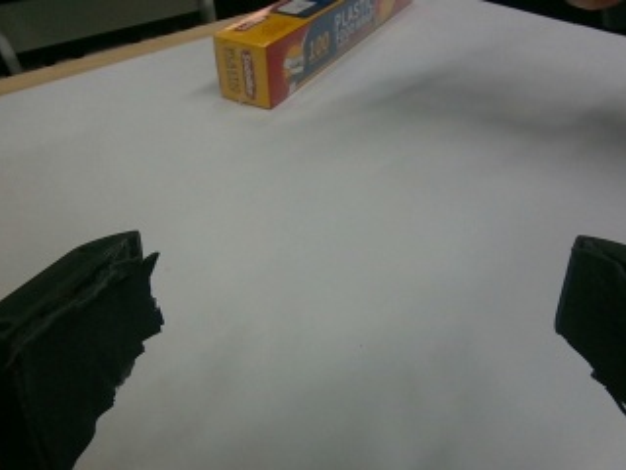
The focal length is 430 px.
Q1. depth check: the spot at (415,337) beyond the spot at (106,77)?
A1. No

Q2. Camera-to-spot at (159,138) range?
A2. 32.6 centimeters

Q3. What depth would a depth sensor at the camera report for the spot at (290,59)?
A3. 35.1 centimeters

